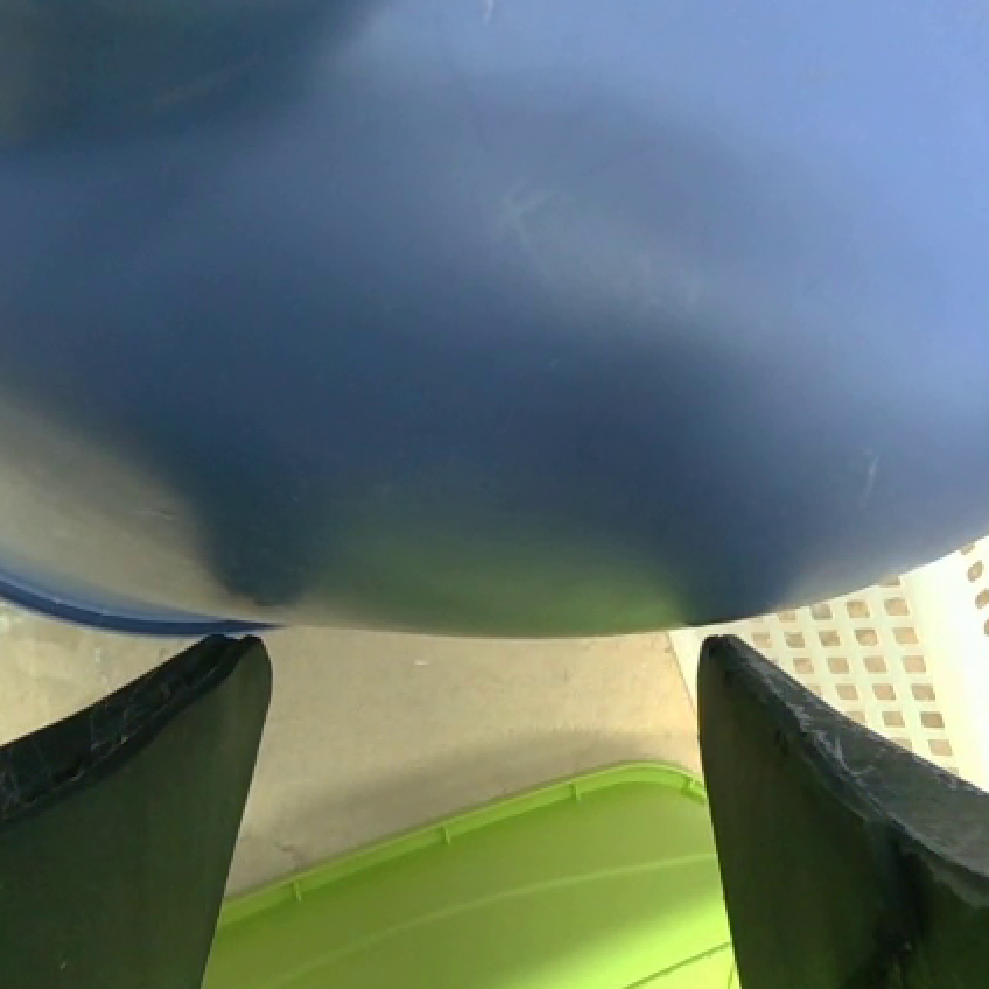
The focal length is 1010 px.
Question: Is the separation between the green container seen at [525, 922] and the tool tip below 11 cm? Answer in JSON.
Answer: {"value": false}

